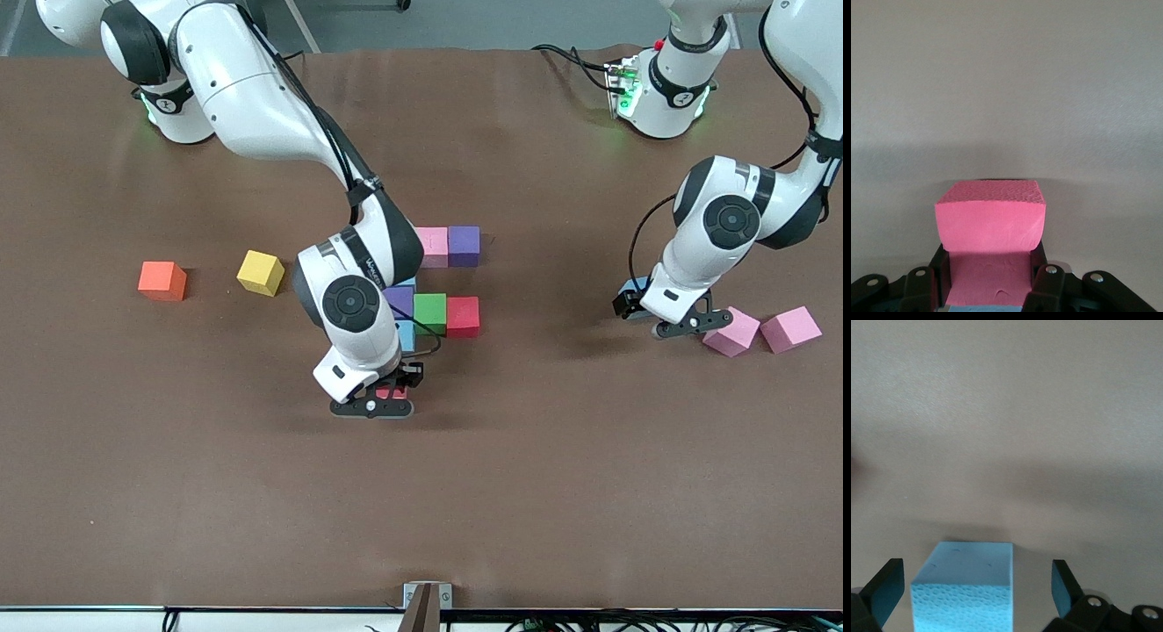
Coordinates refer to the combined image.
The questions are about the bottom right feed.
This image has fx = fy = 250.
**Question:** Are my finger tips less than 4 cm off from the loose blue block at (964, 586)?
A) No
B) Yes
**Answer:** B) Yes

